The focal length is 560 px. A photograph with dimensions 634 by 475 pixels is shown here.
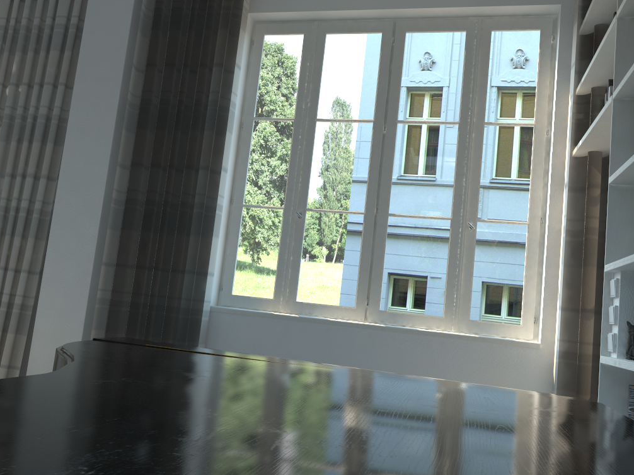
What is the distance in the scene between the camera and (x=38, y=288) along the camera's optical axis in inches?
153

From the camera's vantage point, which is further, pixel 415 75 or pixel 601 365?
pixel 415 75

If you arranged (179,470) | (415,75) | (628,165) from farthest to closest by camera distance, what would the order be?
(415,75) → (628,165) → (179,470)

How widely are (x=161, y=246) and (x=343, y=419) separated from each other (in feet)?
9.88

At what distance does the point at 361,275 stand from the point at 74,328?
1896 mm

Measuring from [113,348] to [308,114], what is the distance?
262 centimetres

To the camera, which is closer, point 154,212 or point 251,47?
point 154,212

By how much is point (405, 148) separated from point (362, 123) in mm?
333

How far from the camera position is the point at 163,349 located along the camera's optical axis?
1482 mm

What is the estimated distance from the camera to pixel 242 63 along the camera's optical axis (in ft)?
12.5

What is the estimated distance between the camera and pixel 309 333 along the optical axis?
11.1 feet

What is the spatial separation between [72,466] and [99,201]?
11.6 ft

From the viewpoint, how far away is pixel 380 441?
0.64 meters

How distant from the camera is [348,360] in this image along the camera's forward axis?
10.9 feet

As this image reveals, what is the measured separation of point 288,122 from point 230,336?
146 cm

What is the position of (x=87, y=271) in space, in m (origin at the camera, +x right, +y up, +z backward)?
(-1.51, -0.22, -3.68)

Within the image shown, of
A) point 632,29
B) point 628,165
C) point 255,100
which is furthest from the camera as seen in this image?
point 255,100

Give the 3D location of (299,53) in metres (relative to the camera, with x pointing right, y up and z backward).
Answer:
(-0.12, 1.25, -3.80)

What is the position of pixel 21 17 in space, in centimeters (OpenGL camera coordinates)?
(-223, 167, -425)

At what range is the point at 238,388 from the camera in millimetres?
932

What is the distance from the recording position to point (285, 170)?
12.1 ft

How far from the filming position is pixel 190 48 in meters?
3.75

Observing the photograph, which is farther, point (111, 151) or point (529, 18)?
point (111, 151)
